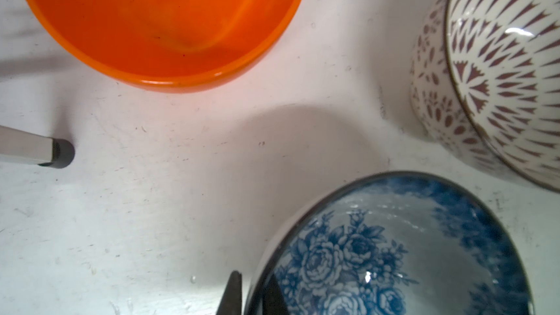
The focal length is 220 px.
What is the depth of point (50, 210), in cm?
12.4
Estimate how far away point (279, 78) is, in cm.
13.9
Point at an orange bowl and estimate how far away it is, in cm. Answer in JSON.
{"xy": [167, 25], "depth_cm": 12.3}
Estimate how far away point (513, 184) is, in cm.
14.6
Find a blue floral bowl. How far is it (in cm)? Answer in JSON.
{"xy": [395, 273], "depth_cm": 12.2}
